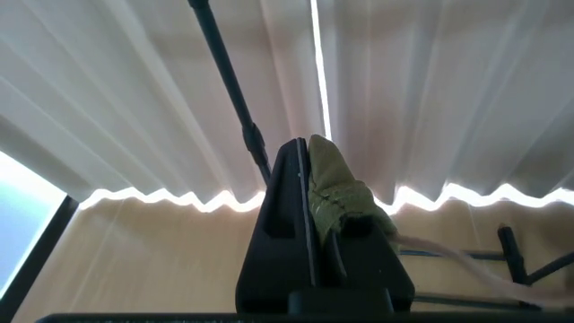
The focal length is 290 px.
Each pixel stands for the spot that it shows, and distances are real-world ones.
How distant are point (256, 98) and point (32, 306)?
1.374 meters

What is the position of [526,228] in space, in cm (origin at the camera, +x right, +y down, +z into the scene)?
(88.6, 25.9, 104.2)

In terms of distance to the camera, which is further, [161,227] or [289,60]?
[161,227]

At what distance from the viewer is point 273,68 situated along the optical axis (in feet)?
2.486

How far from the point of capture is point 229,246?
48.94 inches

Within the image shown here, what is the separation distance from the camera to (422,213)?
3.810 feet

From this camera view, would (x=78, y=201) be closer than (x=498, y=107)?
No

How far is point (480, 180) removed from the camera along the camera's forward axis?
101.0 cm

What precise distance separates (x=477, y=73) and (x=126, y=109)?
99.1cm

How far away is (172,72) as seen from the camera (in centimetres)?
78.3

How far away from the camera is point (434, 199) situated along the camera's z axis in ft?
3.616

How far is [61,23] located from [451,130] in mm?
1058

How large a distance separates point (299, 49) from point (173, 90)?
392mm

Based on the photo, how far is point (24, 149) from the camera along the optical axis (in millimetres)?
1280

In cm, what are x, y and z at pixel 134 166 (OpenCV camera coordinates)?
(-62.9, 3.9, 125.3)

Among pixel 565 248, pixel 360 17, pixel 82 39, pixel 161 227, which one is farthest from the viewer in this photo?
pixel 161 227

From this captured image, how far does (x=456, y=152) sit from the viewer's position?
885mm

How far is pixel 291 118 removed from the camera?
0.897m

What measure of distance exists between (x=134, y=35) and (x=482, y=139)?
99.6cm

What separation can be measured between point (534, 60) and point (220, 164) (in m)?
0.969

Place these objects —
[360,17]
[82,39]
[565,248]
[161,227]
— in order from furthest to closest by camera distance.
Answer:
[161,227], [565,248], [82,39], [360,17]

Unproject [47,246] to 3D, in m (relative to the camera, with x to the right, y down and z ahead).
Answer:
(-1.105, 0.424, 1.375)

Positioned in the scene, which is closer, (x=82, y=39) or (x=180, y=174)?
(x=82, y=39)
